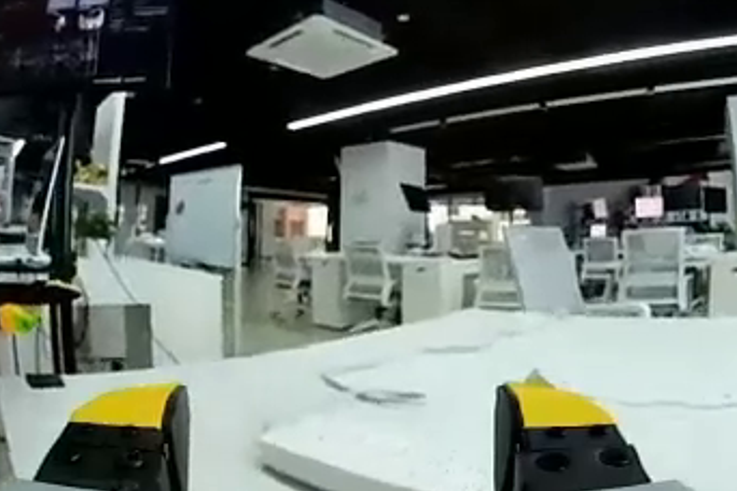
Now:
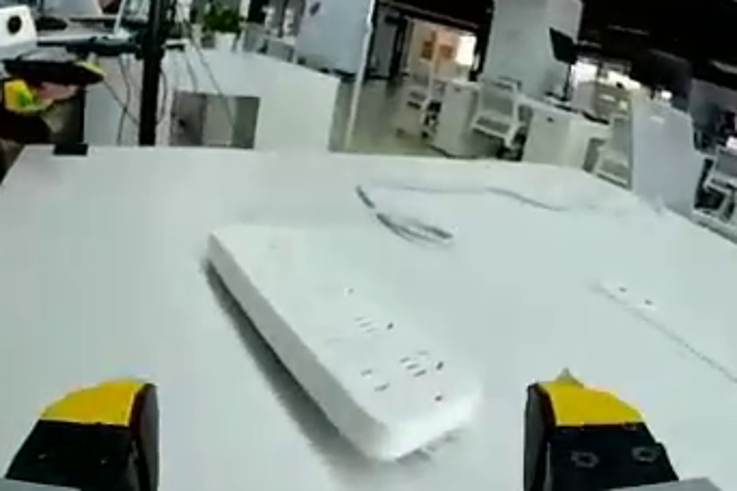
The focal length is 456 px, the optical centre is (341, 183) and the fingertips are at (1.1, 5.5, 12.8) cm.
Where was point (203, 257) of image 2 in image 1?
[258, 462]
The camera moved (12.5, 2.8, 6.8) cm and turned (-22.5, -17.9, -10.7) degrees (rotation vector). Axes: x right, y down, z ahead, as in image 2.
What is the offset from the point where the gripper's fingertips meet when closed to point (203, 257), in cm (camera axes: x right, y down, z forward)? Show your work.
Match in image 1: (258, 462)
Lens distortion: too large to triangulate
Depth by eye ~ 35.1 cm
Right of the camera ~ -11.0 cm
Down from the camera ~ 5.9 cm
From the fingertips = (right, down, depth) - fingertips = (-11.0, 5.9, 35.1) - (1.1, 5.5, 12.8) = (-12.1, 0.4, 22.3) cm
Between the fingers? no
